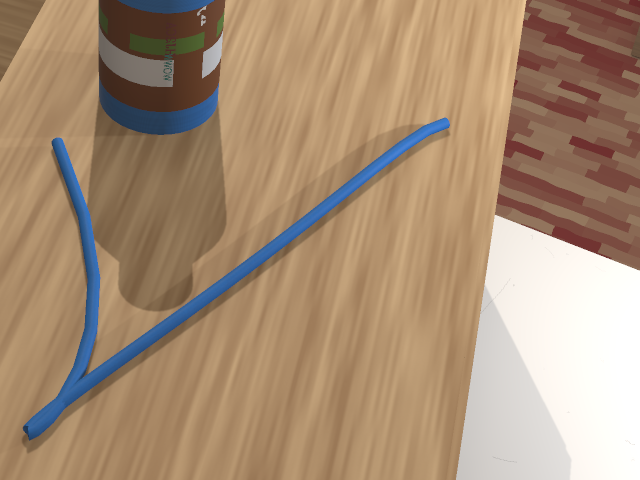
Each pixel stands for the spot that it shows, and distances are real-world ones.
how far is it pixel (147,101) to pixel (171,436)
roughly 192 millimetres

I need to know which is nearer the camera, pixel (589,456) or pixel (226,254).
pixel (226,254)

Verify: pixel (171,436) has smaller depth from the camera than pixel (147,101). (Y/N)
Y

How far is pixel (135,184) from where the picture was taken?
roughly 716 millimetres

